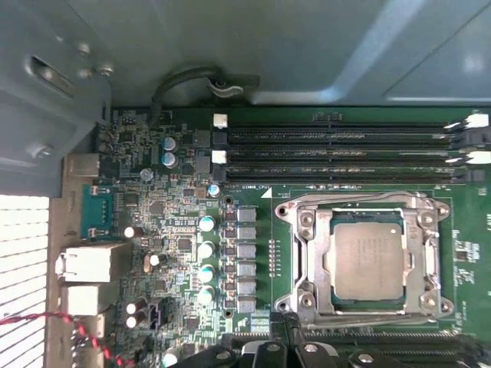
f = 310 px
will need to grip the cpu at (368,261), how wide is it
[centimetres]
3.9 centimetres

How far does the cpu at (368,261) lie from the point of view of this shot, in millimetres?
169 millimetres

